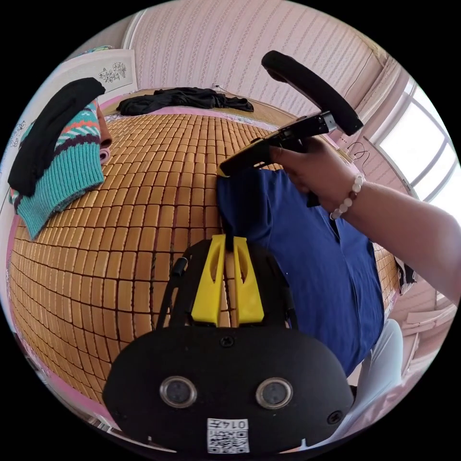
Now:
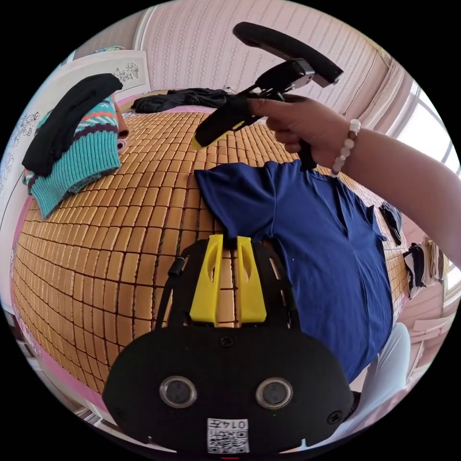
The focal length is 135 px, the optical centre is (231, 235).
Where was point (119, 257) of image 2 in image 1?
[113, 284]
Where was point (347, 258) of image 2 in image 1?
[338, 265]
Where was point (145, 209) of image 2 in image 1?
[133, 230]
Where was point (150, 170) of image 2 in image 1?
[135, 184]
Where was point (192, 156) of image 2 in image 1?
[179, 166]
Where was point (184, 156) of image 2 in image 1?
[170, 167]
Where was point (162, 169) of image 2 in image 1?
[148, 183]
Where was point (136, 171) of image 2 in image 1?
[121, 186]
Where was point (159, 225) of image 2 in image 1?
[149, 249]
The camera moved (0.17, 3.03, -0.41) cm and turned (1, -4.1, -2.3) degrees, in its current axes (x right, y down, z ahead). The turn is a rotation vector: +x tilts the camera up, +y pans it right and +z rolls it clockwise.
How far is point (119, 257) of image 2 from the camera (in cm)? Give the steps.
Match in image 1: (113, 284)
Lens distortion: too large to triangulate
Estimated depth ≈ 13.7 cm
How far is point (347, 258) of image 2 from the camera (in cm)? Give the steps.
Match in image 1: (338, 265)
Lens distortion: too large to triangulate
Estimated depth ≈ 21.7 cm
